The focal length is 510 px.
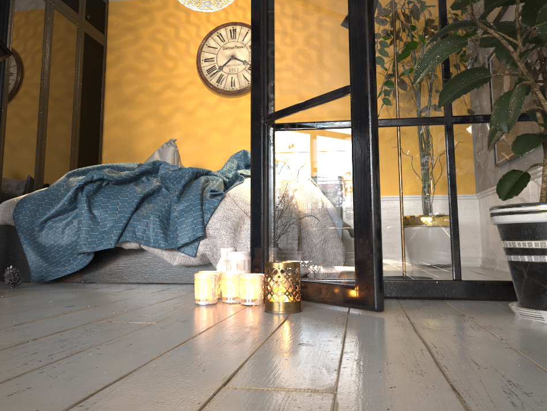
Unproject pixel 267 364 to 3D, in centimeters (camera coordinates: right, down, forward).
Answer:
(-1, 26, 86)

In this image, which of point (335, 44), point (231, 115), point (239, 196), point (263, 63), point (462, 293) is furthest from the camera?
point (231, 115)

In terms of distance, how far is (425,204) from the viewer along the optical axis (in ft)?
6.06

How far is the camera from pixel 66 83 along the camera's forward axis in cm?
431

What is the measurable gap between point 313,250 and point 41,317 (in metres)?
0.81

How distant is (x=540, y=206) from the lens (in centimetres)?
128

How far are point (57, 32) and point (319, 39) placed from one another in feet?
10.8

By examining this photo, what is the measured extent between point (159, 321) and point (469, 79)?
1.11 m

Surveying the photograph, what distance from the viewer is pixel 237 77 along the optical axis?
4.74m

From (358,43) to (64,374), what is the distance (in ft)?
3.85

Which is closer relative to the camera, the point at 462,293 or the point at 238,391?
the point at 238,391

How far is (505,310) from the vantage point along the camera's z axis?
154 cm

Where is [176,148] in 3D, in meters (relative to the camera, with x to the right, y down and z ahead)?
(-0.75, -0.44, 3.95)

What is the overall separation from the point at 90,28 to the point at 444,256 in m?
4.11

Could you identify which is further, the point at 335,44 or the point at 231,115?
the point at 231,115

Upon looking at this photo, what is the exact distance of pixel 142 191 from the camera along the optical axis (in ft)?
8.40

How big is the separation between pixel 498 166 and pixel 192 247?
1.32m

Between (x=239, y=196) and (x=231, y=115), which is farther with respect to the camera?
(x=231, y=115)

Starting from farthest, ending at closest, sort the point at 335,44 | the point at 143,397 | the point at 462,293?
the point at 462,293, the point at 335,44, the point at 143,397

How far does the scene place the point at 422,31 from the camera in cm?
189

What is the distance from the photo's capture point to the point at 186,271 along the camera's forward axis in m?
2.49

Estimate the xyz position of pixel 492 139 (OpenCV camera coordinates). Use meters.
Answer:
(0.65, -0.19, 1.52)

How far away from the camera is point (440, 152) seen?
6.07 feet
